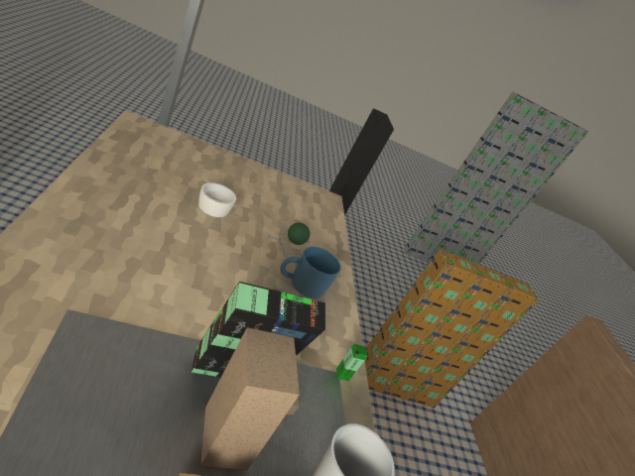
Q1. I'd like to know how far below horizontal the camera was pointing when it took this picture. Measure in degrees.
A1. 30

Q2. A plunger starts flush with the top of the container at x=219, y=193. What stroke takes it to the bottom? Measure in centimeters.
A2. 2.9

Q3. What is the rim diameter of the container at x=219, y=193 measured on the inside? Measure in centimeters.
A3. 6.2

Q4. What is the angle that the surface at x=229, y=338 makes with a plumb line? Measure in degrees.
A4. 17

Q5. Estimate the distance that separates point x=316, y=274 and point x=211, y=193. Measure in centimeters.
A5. 29.8

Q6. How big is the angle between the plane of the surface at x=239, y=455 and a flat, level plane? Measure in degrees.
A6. 90

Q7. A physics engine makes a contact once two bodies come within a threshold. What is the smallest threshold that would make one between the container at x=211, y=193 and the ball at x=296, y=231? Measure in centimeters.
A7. 12.1

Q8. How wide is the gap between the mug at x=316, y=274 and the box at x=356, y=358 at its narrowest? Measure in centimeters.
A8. 15.0

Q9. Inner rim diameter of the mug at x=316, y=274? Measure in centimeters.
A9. 7.0

